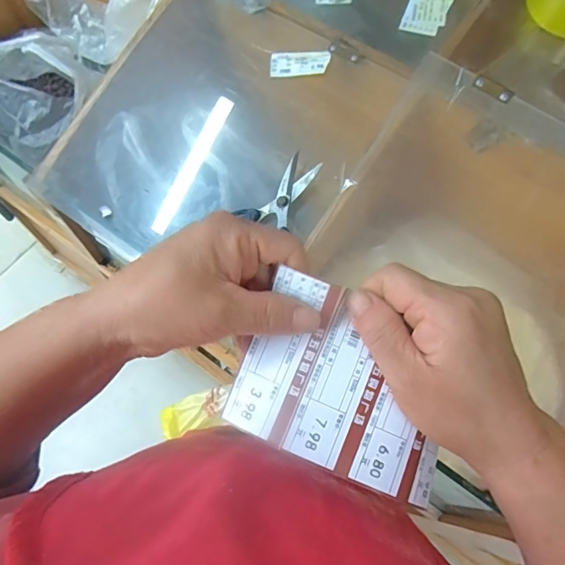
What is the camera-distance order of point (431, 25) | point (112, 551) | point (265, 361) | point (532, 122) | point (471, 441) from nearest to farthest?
point (112, 551) → point (471, 441) → point (265, 361) → point (532, 122) → point (431, 25)

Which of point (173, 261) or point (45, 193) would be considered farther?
point (45, 193)

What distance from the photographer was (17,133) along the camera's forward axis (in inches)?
28.10

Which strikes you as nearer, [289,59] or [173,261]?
[173,261]

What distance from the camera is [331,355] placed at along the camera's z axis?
24.4 cm

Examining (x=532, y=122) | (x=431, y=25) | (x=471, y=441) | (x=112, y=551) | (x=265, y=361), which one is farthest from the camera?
(x=431, y=25)

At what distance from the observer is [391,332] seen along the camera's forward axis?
0.228 meters

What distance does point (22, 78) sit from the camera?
806 mm

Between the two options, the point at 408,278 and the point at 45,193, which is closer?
the point at 408,278

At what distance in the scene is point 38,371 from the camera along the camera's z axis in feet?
0.744

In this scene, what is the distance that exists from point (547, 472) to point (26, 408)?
0.878ft

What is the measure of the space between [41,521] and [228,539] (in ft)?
0.266

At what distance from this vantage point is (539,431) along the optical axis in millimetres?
219

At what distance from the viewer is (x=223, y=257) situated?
0.226 meters

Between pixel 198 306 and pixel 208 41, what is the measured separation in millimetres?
555

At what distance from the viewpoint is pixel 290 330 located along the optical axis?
0.237 meters

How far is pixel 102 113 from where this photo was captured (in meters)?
0.646

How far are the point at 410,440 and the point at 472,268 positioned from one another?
19.48 inches

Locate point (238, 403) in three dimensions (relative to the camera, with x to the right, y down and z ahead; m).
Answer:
(-0.024, 0.065, 0.243)

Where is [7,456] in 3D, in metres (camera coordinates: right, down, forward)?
(-0.163, 0.103, 0.266)

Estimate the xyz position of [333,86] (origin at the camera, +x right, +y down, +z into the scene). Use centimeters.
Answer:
(6.9, -26.3, 60.3)

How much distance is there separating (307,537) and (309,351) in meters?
0.089

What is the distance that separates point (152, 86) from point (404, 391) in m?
0.602
